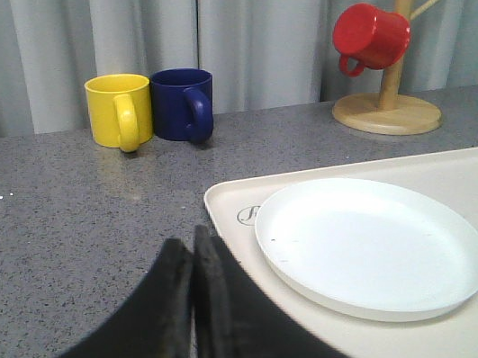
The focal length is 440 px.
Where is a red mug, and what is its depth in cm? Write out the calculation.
Pixel: (372, 35)
Opposite edges: (364, 4), (380, 68)
Size in pixels = sqrt((380 - 364)^2 + (68 - 4)^2) = 66 px
True size: about 8.6 cm
Distance from the camera = focal length * true size / size in pixels = 440 * 8.6 / 66 = 57.3 cm
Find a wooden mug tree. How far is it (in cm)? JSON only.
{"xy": [390, 113], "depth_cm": 64.2}
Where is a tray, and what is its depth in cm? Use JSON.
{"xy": [429, 354], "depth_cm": 29.2}
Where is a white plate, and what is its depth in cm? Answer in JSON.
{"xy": [372, 249], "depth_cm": 38.8}
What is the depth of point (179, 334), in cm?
8.2
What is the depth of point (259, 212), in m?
0.42
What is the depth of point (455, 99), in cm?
71.3
